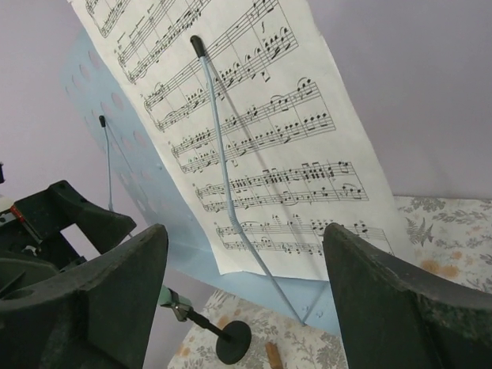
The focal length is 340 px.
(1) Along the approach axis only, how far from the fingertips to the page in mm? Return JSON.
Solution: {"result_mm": 47}
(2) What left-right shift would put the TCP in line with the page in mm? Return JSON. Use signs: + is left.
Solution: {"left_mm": -36}
